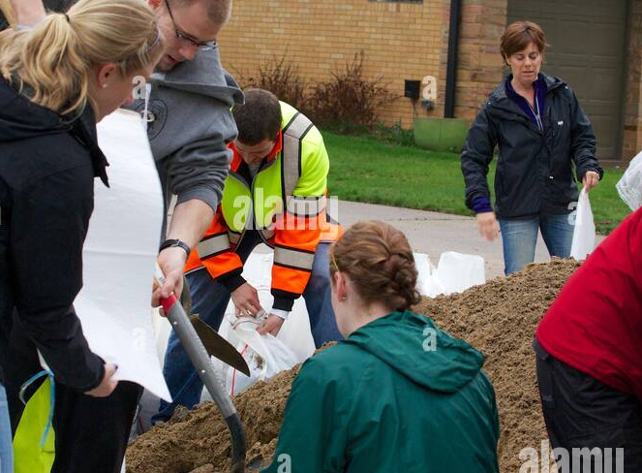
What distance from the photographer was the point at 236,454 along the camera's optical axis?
187 inches

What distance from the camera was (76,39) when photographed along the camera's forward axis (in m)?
2.97

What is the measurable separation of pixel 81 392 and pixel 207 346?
1.20 meters

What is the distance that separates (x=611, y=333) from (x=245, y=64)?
19266 millimetres

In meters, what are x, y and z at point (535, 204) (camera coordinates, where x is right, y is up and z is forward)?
(1.20, 0.18, 7.60)

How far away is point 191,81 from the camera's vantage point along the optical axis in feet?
14.8

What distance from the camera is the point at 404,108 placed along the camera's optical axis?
67.4ft

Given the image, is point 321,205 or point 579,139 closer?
point 321,205

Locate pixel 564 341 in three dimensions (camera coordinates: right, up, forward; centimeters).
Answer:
(64, -28, 359)

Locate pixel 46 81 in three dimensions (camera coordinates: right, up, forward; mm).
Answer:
(-594, 335, 2917)

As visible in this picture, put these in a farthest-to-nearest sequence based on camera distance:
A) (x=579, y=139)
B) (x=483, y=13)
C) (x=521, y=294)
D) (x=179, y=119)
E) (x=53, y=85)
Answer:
1. (x=483, y=13)
2. (x=579, y=139)
3. (x=521, y=294)
4. (x=179, y=119)
5. (x=53, y=85)

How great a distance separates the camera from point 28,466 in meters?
3.78

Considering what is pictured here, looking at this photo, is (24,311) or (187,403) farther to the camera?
(187,403)

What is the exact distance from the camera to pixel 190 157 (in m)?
4.54

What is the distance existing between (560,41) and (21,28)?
59.8 feet

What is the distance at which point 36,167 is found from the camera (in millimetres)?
2879

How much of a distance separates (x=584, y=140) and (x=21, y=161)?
5.22 m

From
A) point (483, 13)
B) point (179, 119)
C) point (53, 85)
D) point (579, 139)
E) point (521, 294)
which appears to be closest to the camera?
point (53, 85)

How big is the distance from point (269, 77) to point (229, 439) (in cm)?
1656

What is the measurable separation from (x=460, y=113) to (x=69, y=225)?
1704 centimetres

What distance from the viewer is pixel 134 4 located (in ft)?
9.88

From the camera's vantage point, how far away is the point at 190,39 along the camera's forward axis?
4.31m

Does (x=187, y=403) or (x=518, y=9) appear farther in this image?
(x=518, y=9)
